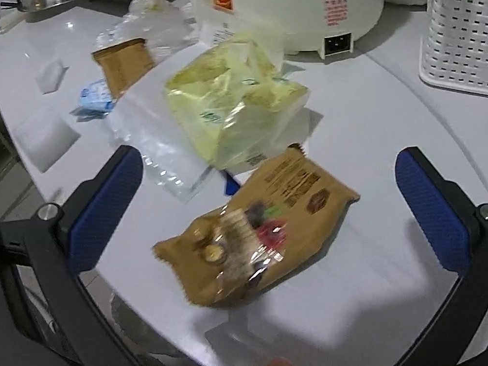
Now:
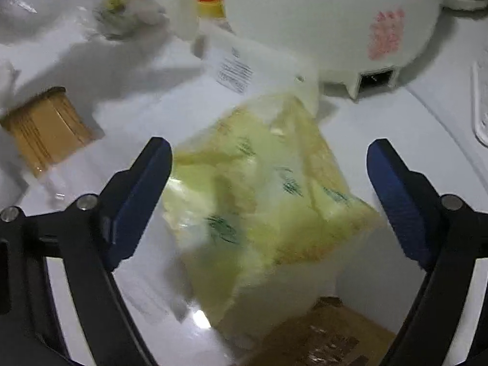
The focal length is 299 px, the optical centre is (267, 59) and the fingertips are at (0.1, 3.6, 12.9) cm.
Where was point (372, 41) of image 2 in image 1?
[326, 12]
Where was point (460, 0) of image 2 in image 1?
out of view
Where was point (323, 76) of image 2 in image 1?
[299, 44]
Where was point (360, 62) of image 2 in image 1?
[323, 31]
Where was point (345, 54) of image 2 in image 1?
[311, 26]
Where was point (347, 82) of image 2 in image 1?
[318, 49]
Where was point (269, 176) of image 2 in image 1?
[240, 82]
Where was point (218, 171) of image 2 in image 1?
[207, 84]
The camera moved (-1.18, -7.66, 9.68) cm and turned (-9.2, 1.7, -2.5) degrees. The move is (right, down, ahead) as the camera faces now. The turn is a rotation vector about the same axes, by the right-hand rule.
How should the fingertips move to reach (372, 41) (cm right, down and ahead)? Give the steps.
Match in image 1: (326, 12)
Lens distortion: small
Without the rotation = (326, 12) rotated by (9.2, -1.7, 2.5) degrees = (322, -36)
Disparity in y = -36 - 41 = -77 px
Pixels from centre = -36 - 59 = -95 px
Depth = (focal length * move down - pixels from centre * move ahead) / disparity = (299 * (-7.66) - (-95) * 9.68) / (-77) = (-2290.34 - (-919.6)) / (-77) = -1370.74 / (-77) = 17.8 cm
Right of the camera ~ 6.5 cm
Down from the camera ~ -1.2 cm
Offset = (right, down, depth) - fingertips = (6.5, -1.2, 17.8) - (0.1, 3.6, 12.9) = (6.4, -4.8, 4.9) cm
Is that point where the fingertips would close? no
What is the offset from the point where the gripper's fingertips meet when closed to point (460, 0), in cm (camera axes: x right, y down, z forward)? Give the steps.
Match in image 1: out of view, so can't triangulate
Estimated depth ~ 26.9 cm
Right of the camera ~ 20.8 cm
Down from the camera ~ -6.4 cm
Offset = (right, down, depth) - fingertips = (20.8, -6.4, 26.9) - (0.1, 3.6, 12.9) = (20.7, -10.0, 14.0) cm
Is that point where the fingertips would close? no
